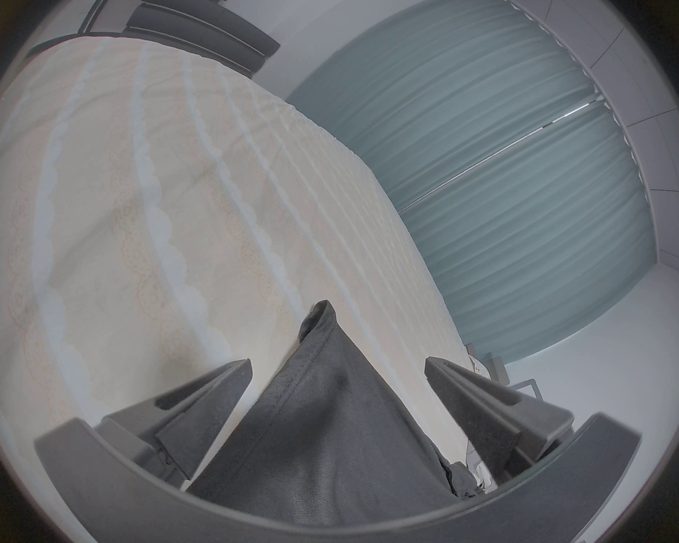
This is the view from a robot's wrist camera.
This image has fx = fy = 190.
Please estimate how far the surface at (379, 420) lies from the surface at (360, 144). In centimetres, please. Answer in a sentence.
A straight line from the surface at (379, 420) to the surface at (360, 144) would be 172.1 centimetres long.
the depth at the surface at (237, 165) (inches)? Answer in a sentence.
The surface at (237, 165) appears at a camera distance of 6.8 inches.
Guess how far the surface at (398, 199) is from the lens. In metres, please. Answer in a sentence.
Relative to the camera, the surface at (398, 199) sits at a depth of 1.378 metres.
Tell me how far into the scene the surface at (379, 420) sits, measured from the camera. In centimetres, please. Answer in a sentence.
Seen from the camera, the surface at (379, 420) lies at a depth of 15.8 centimetres.
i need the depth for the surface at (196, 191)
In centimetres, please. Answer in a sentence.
The surface at (196, 191) has a depth from the camera of 12.1 centimetres.
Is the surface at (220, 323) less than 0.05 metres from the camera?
Nope
